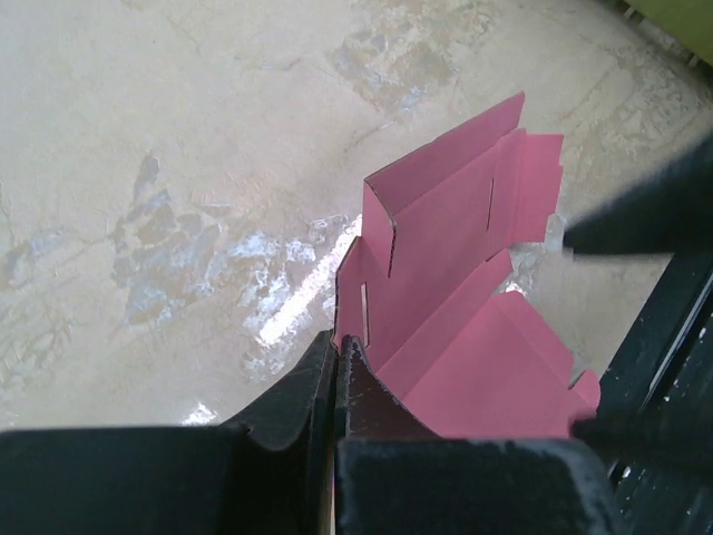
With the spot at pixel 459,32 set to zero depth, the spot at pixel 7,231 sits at -2.7in.
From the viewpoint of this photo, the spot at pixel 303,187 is 11.9in away.
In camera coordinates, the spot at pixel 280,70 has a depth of 12.7in.
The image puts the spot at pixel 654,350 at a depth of 11.8in.
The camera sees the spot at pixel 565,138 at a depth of 13.1in.
